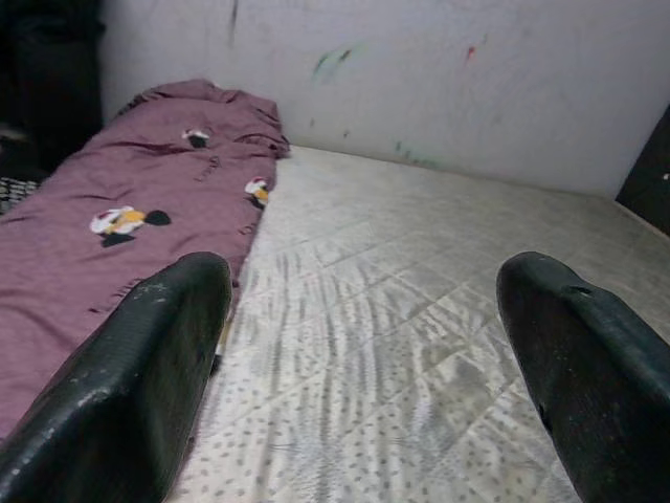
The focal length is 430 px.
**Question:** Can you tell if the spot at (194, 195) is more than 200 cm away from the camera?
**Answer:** No.

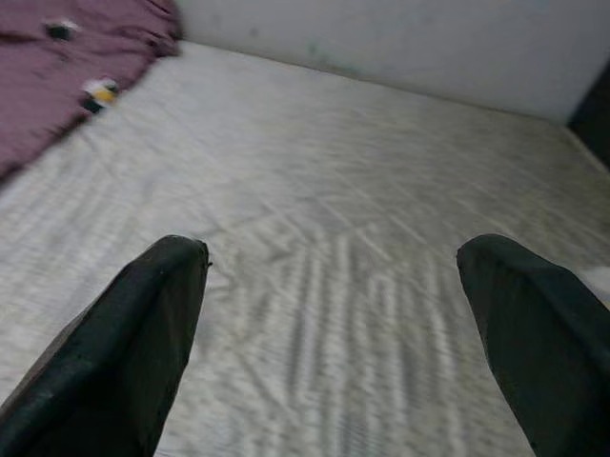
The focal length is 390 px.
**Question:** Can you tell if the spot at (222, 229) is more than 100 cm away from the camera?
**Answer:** No.

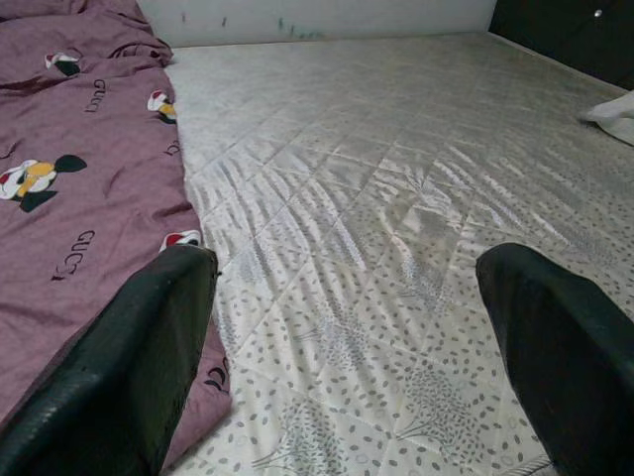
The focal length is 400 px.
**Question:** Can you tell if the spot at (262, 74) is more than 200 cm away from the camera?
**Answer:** No.

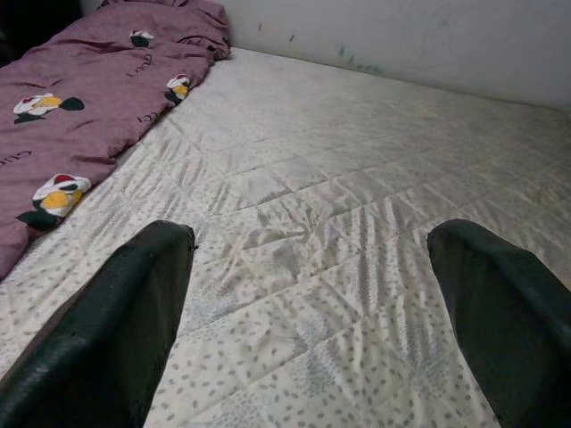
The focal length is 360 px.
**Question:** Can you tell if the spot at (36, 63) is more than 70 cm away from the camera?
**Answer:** Yes.

